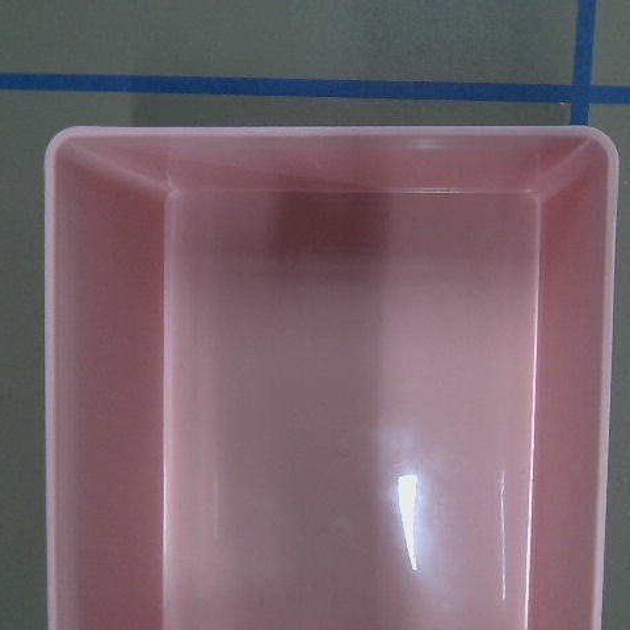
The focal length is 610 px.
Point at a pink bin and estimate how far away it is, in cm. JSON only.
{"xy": [331, 340], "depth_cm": 36.2}
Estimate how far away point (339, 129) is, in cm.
25.9
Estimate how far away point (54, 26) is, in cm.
36.8
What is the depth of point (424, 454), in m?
0.36
